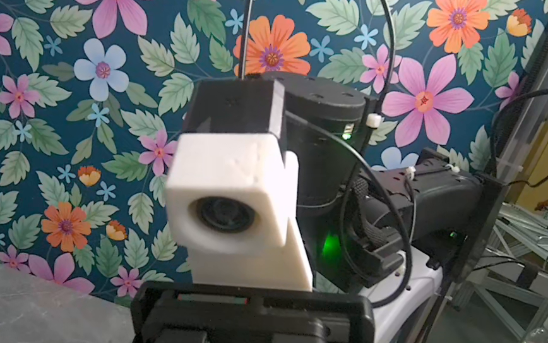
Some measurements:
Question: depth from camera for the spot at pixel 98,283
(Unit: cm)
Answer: About 75.5 centimeters.

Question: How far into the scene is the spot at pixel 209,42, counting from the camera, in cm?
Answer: About 66.1 centimeters.

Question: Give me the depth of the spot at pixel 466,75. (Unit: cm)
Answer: About 67.9 centimeters.

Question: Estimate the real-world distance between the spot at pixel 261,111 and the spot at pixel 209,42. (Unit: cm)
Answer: About 56.1 centimeters.

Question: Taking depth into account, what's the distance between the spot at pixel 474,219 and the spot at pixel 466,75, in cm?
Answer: About 29.1 centimeters.

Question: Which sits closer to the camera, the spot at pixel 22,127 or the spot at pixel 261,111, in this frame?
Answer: The spot at pixel 261,111.

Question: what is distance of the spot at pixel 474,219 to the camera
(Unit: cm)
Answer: About 46.8 centimeters.

